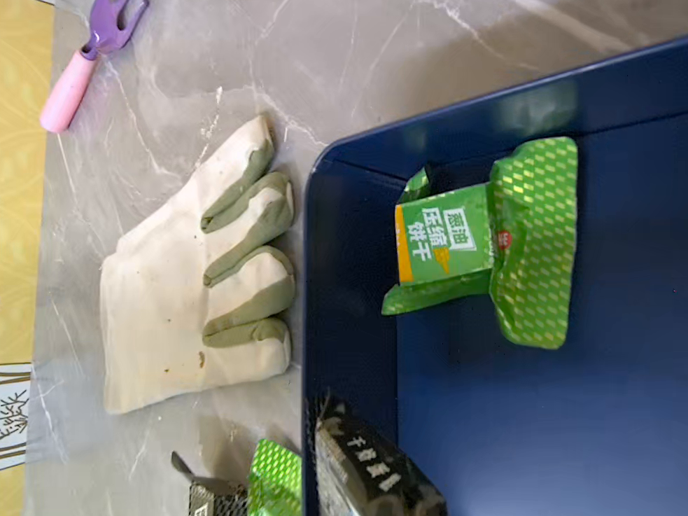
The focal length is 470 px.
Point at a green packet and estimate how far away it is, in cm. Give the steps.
Location: (518, 211)
Endpoints: (395, 222), (575, 245)
Span in the image = sqrt((575 - 395)**2 + (245 - 222)**2) = 181 px
Real span ~ 6.8 cm
Depth = focal length * real span / span in the image = 470 * 6.8 / 181 = 17.7 cm
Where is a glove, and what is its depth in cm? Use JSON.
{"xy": [197, 284], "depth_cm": 31.6}
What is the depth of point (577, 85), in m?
0.131
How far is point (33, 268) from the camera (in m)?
0.616
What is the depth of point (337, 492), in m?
0.101
